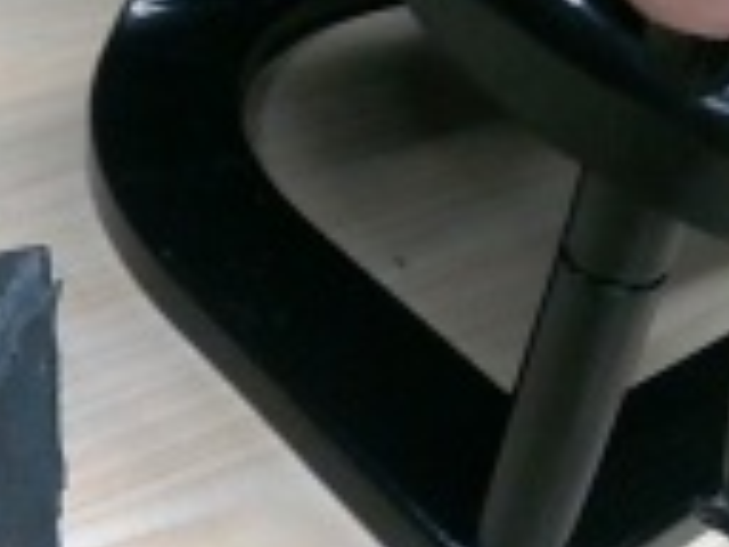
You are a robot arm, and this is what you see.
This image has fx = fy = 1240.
How far is the spot at (401, 264) located from the black stand located at (281, 282)? I need it in m. Round it. Approximately 0.04 m.
How far is the spot at (213, 65) located from the spot at (555, 99)? I need it in m. Round it. Approximately 0.18 m.
How far is the spot at (207, 259) located from the spot at (31, 168)? I need it in m. Round it. Approximately 0.06 m.
How far is the spot at (469, 156) located from the spot at (458, 293)? I need it in m. Round it. Approximately 0.06 m.
camera to the black stand located at (281, 282) distance pls
I need it in m. Round it. Approximately 0.27 m.
What's the z-distance of the spot at (401, 264) from the camera? I need it in m. Round it. Approximately 0.30 m.
How far does the spot at (469, 156) lie from the point of view of this shot? I need it in m. Round it. Approximately 0.34 m.
